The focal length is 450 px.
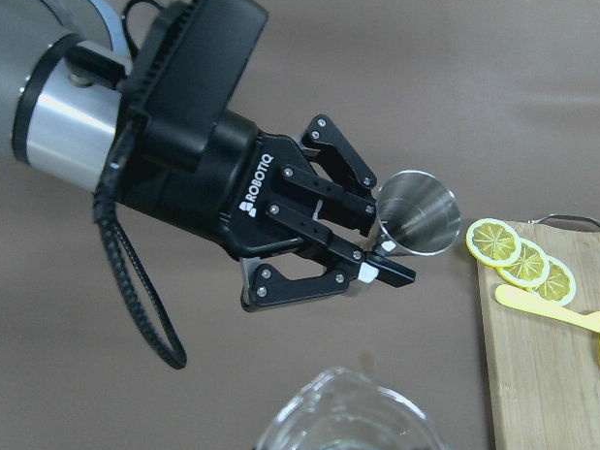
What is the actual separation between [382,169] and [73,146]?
0.395 m

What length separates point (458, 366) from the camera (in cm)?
45.2

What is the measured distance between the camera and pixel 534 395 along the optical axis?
16.87 inches

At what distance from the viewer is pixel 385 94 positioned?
59.6cm

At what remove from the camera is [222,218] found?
23.9 centimetres

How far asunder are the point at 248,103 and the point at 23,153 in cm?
38.2

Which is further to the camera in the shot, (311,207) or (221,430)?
(221,430)

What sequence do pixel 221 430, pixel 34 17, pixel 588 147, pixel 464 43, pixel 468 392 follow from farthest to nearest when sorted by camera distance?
pixel 464 43, pixel 588 147, pixel 468 392, pixel 221 430, pixel 34 17

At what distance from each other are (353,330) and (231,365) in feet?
0.416

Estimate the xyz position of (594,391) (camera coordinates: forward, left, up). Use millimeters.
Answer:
(434, -288, -163)

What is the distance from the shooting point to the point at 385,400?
1.413ft

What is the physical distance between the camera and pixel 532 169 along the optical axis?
1.846 ft

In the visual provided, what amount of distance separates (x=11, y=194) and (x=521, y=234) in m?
0.565

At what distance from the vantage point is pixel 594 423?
16.59 inches

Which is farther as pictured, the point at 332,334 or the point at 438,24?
the point at 438,24

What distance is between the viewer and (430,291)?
484mm

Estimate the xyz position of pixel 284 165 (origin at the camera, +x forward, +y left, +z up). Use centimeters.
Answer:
(25.4, 0.9, 3.4)

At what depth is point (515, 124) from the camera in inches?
23.30

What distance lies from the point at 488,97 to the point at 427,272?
0.279 metres

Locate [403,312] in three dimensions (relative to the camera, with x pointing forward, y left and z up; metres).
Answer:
(0.471, -0.109, -0.092)

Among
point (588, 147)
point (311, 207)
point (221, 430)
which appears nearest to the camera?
point (311, 207)

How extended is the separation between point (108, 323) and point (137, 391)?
0.239 feet
